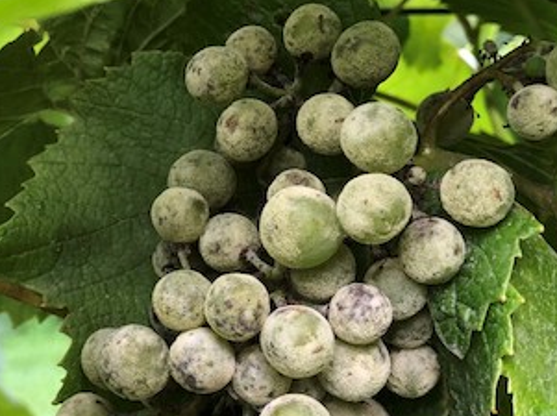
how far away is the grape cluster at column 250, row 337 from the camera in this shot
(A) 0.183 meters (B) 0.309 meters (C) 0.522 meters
B

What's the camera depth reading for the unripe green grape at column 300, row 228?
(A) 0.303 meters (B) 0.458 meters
A

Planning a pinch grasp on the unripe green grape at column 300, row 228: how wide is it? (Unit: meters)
0.014 meters

